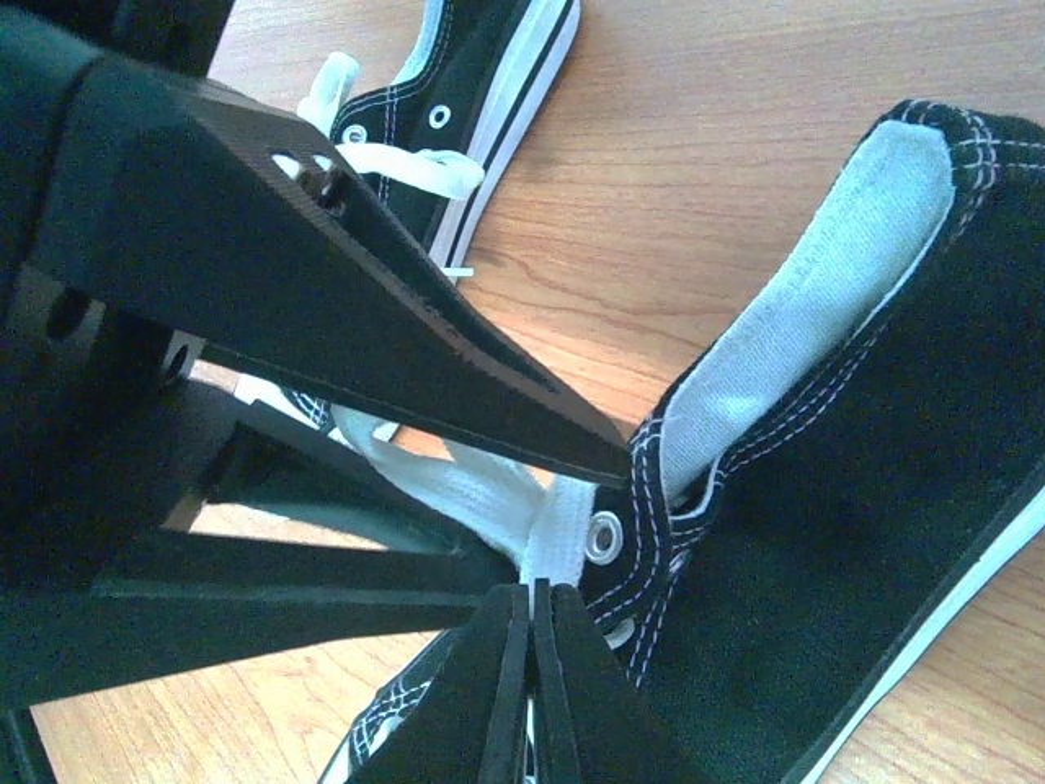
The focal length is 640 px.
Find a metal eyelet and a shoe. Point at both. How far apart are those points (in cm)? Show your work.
Metal eyelet: pixel (604, 546), depth ≈ 12.1 cm
Shoe: pixel (840, 469), depth ≈ 12.7 cm
Offset across the image ≈ 5.0 cm
Depth offset = 12.7 - 12.1 = 0.6 cm
Total distance = sqrt(offset across the image^2 + depth offset^2) = sqrt(5.0^2 + 0.6^2) = 5.0 cm
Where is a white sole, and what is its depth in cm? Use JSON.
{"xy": [911, 652], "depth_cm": 12.2}
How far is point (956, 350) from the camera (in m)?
0.118
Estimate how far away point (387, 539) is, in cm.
11.8
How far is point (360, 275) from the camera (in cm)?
6.9
